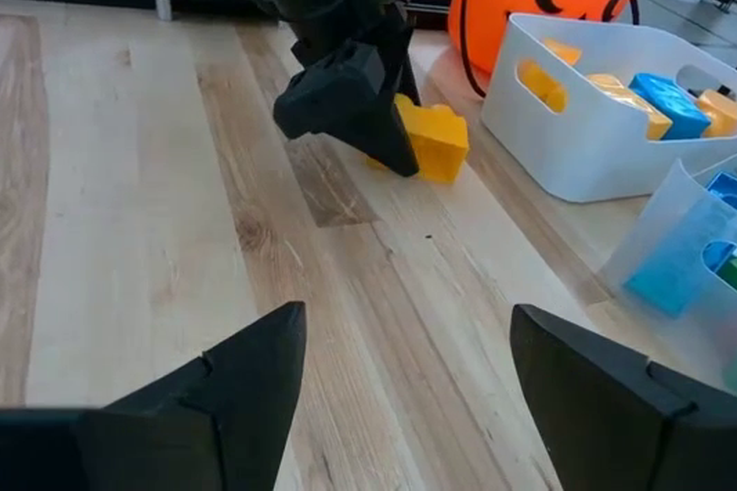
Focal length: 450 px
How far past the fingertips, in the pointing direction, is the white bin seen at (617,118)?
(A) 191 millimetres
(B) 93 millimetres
A
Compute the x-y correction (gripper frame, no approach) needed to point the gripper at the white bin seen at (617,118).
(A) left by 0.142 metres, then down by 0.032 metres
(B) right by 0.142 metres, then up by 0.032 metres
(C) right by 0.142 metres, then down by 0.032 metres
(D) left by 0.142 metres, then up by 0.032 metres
B
